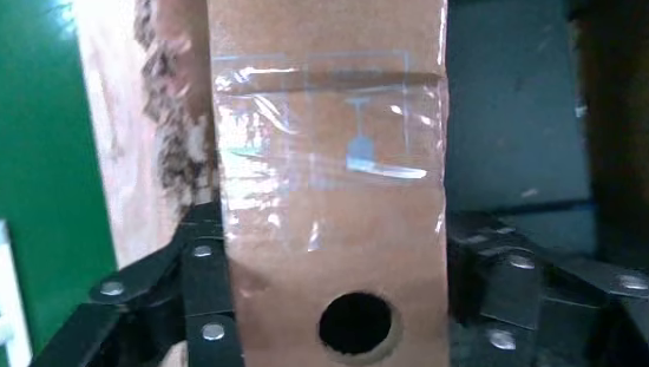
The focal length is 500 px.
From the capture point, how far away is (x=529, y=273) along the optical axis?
116mm

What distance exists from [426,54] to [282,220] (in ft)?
0.164

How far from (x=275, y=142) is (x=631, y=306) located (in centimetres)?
7.8

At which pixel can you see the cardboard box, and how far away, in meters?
(327, 159), 0.118 meters

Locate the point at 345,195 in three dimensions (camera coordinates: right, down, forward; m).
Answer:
(0.004, 0.003, 0.120)

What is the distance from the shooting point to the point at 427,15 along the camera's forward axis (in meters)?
0.113

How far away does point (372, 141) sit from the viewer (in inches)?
4.64

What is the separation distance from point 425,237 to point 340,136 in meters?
0.032

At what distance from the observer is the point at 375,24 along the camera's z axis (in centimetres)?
11.2

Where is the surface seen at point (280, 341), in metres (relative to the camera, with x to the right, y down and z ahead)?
(-0.011, 0.039, 0.126)

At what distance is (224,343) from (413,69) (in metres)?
0.071

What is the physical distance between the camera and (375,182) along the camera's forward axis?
0.120 m

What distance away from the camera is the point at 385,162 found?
0.391 feet

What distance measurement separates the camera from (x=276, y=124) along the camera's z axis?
0.116 metres

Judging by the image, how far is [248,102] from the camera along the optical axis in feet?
0.376
